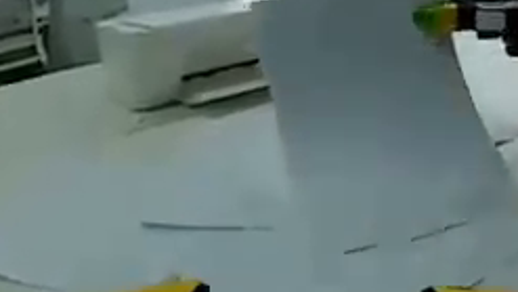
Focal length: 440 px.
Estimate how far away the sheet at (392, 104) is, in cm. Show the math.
Real size ≈ 21.4 cm
Endpoints: (282, 136), (465, 84)
Apparent size = √((465 - 282)² + (136 - 84)²) = 190 px
Distance = focal length · real size / apparent size = 440 · 21.4 / 190 = 49.6 cm
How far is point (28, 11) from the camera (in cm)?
266.1
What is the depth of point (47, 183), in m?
0.470
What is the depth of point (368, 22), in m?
0.475
